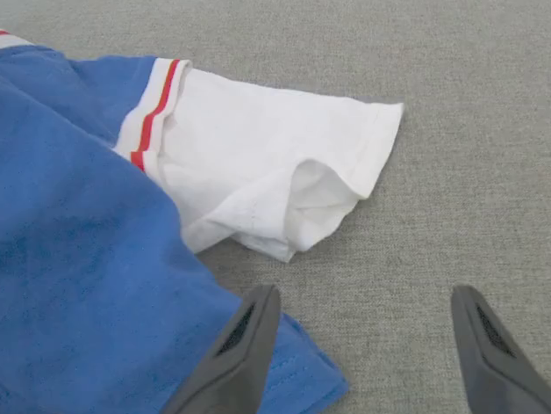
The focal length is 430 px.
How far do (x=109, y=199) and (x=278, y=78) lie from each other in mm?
140

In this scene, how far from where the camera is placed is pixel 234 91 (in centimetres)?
24.9

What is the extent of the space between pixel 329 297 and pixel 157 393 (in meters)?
0.07

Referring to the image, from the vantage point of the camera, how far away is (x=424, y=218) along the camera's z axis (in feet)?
0.61

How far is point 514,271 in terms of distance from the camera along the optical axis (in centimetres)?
16.5

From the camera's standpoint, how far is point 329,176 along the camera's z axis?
0.18 metres

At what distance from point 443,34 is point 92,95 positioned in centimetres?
21.3

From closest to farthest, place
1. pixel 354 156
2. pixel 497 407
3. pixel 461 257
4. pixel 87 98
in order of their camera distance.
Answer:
pixel 497 407, pixel 461 257, pixel 354 156, pixel 87 98

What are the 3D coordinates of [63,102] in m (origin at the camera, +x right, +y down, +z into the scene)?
(-0.098, -0.049, 0.231)

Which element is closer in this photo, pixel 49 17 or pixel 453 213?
pixel 453 213

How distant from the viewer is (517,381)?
0.07m

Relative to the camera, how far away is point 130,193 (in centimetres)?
16.3

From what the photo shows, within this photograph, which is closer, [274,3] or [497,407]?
[497,407]

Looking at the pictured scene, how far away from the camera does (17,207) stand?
0.15 m

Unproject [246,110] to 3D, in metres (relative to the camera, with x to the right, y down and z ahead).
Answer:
(-0.014, -0.050, 0.239)

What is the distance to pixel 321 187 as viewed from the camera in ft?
0.59

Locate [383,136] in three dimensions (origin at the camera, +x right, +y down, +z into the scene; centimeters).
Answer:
(5.5, -3.6, 21.7)

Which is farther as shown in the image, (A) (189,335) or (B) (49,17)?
(B) (49,17)

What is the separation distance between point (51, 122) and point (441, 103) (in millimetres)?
182

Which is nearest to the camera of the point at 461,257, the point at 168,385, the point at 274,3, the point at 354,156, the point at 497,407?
the point at 497,407

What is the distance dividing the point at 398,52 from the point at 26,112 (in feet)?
0.66

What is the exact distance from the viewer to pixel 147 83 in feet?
0.83

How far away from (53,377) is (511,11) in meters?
0.34
